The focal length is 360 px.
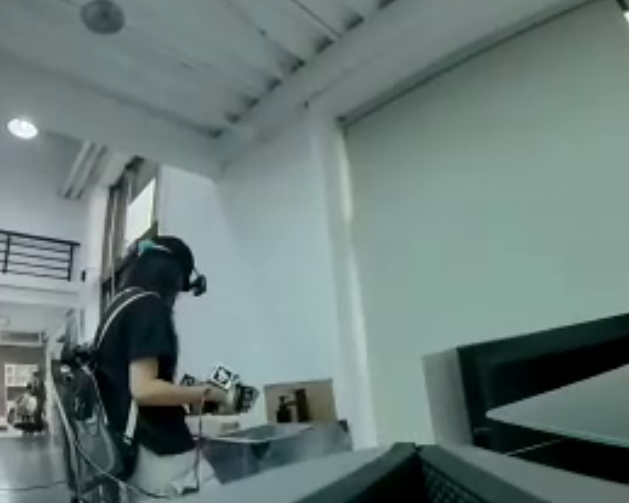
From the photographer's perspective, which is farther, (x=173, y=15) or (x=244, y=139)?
(x=244, y=139)

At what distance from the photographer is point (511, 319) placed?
4.504 feet

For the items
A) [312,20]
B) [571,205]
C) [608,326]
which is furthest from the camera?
[312,20]

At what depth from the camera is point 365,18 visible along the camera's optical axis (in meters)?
1.895

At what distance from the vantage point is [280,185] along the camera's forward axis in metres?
2.345

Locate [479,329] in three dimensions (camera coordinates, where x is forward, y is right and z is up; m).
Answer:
(1.469, 0.715, -0.346)

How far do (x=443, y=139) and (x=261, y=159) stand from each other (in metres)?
1.296

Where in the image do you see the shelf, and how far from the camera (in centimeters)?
[591, 360], 39.7 centimeters

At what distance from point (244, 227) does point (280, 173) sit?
0.460 metres

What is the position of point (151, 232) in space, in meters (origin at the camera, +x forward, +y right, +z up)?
(4.536, -2.003, 0.242)

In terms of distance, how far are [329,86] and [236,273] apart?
133.8 centimetres

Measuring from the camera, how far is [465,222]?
1598 mm

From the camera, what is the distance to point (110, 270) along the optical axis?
227.71 inches

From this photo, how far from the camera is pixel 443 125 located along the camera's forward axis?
69.61 inches

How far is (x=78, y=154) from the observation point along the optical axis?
5.485 metres

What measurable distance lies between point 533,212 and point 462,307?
0.533 metres

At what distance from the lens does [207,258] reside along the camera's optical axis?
2.850 meters

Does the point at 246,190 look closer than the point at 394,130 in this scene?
No
